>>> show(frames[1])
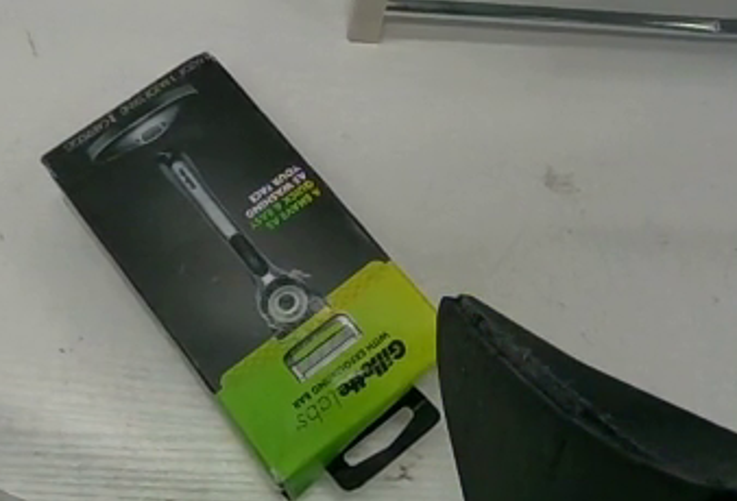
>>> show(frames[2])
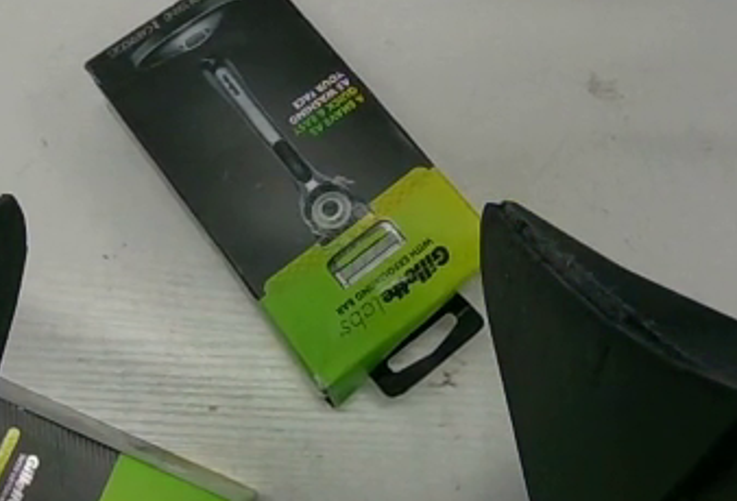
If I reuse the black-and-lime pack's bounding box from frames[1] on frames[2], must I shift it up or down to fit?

up

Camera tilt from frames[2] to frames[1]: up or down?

up

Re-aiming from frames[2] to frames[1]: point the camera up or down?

up

